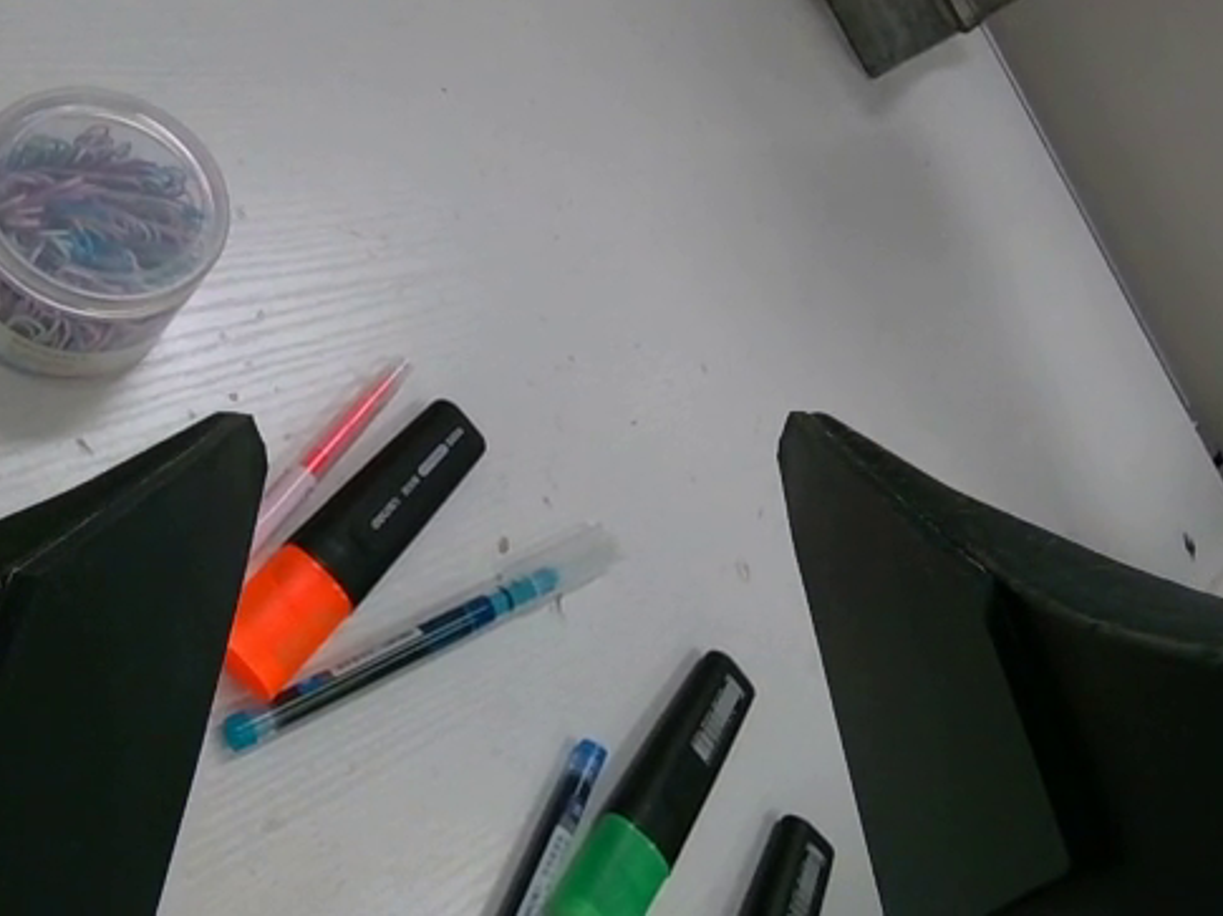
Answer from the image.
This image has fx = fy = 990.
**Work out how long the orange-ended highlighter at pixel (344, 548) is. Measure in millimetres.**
The estimated length of the orange-ended highlighter at pixel (344, 548) is 101 mm.

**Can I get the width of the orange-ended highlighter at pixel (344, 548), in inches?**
A gripper closing on the orange-ended highlighter at pixel (344, 548) needs an opening of about 1.0 in.

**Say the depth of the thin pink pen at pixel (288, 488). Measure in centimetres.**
Relative to the camera, the thin pink pen at pixel (288, 488) sits at a depth of 27.3 cm.

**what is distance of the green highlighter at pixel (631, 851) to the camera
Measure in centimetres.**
The green highlighter at pixel (631, 851) lies at roughly 28.5 cm from the camera.

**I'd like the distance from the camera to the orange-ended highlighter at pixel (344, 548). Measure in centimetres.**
From the lens, the orange-ended highlighter at pixel (344, 548) is about 26.9 cm away.

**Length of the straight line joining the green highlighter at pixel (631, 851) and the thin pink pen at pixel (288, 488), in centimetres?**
The actual distance between the green highlighter at pixel (631, 851) and the thin pink pen at pixel (288, 488) is close to 14.5 cm.

